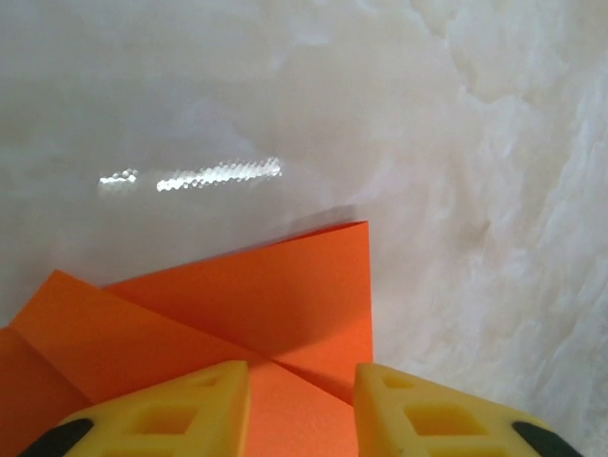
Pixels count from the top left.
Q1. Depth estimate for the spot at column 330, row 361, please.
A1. about 106 millimetres

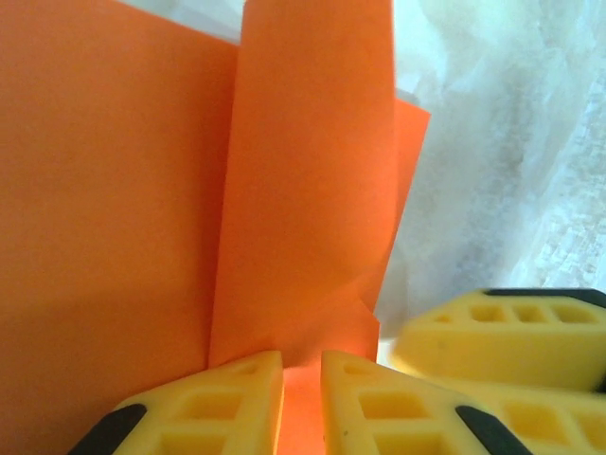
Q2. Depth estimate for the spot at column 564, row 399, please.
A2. about 72 millimetres

